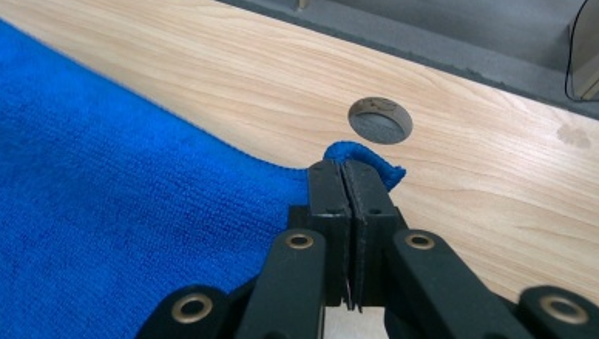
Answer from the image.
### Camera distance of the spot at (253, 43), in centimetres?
Maybe 30.1cm.

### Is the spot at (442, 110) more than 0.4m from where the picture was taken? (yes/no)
no

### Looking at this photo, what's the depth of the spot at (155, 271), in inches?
Its depth is about 6.4in.

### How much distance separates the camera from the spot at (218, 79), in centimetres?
Its depth is about 27.0cm.

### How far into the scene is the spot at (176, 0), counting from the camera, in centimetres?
Maybe 33.4cm.

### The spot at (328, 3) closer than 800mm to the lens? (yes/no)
no

